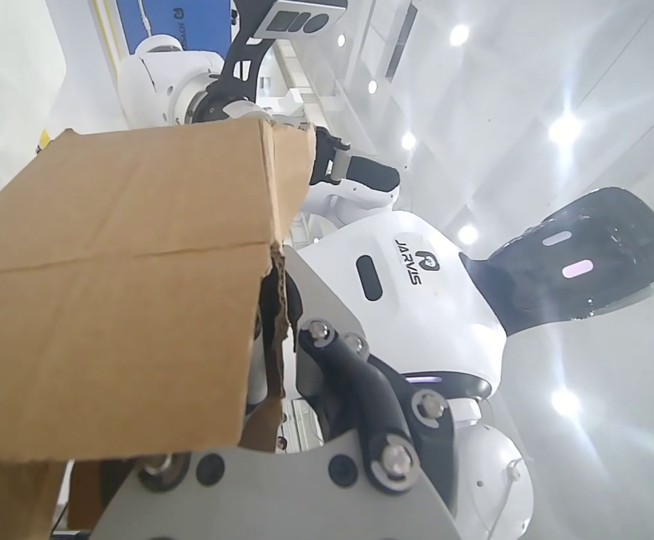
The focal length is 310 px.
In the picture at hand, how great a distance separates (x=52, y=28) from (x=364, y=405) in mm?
723

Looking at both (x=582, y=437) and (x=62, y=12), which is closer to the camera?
(x=62, y=12)

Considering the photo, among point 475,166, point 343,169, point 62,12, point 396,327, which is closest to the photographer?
point 343,169

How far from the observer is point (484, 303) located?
1.528 feet

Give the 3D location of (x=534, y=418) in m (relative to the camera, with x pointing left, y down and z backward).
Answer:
(-2.330, 1.667, -3.799)

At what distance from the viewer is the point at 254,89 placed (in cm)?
25.2

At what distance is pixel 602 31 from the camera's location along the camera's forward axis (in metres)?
2.95

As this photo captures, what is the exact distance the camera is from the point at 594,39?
9.934ft

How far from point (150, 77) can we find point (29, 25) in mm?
347

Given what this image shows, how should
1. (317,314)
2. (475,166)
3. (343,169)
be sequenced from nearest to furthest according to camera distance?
(317,314) → (343,169) → (475,166)

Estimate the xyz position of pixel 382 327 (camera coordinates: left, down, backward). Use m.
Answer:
(-0.066, 0.069, -0.398)

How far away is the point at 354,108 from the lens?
591.2cm

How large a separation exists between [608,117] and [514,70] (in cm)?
116.3

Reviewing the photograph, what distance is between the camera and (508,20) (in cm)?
357.3

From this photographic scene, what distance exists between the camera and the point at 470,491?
1.147 feet

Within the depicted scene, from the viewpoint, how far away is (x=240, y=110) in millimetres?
225

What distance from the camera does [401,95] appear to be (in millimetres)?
5019

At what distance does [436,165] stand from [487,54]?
1491 mm

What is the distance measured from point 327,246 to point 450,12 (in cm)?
524.4

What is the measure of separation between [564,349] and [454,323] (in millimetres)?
3828

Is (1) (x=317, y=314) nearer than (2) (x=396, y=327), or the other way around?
(1) (x=317, y=314)

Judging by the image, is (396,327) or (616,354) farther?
(616,354)

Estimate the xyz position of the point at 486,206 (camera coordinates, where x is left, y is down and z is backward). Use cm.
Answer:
(-211.9, -84.7, -439.7)
